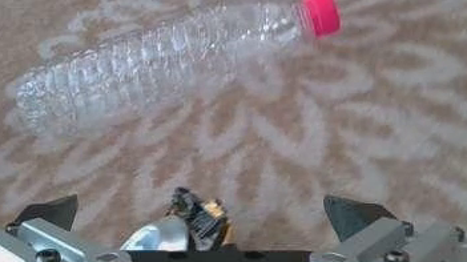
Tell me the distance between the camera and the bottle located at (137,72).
The bottle located at (137,72) sits about 35.3 cm away.
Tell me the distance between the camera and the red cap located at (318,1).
The red cap located at (318,1) sits about 34.3 cm away.
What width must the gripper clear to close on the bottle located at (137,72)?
Probably around 5.5 cm.
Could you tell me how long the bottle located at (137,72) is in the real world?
About 23.0 cm, I think.
